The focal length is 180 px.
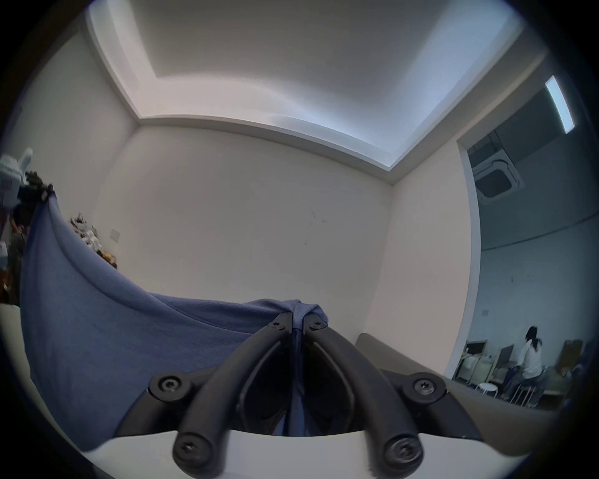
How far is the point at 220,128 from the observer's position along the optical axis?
1.426m

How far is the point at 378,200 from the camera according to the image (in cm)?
149.6

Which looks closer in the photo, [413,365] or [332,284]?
[413,365]

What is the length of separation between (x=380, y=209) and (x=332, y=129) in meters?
0.901

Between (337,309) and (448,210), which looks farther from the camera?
(337,309)

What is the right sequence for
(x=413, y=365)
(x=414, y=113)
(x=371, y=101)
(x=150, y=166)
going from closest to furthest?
(x=413, y=365), (x=414, y=113), (x=371, y=101), (x=150, y=166)

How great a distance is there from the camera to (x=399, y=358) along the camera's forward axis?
2.337 ft

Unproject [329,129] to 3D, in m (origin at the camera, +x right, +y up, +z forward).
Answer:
(0.291, 1.059, 1.476)

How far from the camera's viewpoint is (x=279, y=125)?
141.7 centimetres

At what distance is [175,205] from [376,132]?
1.993 meters

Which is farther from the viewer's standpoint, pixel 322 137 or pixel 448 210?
pixel 322 137

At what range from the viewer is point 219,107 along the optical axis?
1399 mm

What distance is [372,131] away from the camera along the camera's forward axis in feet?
4.735

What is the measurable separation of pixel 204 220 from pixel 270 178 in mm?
647

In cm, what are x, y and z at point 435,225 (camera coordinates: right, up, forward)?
(83.0, 8.9, 87.8)

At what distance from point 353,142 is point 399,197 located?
67.3 centimetres

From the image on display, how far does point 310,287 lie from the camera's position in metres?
1.278

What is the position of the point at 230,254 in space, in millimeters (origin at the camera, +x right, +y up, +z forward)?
(-513, -111, 1253)

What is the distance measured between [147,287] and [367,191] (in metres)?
2.118

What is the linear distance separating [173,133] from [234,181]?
1.107 metres

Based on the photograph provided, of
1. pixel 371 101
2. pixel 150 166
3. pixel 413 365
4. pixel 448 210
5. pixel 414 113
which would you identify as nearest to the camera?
pixel 413 365

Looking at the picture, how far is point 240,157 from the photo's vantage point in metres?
1.421

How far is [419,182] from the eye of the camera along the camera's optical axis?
113.3 centimetres
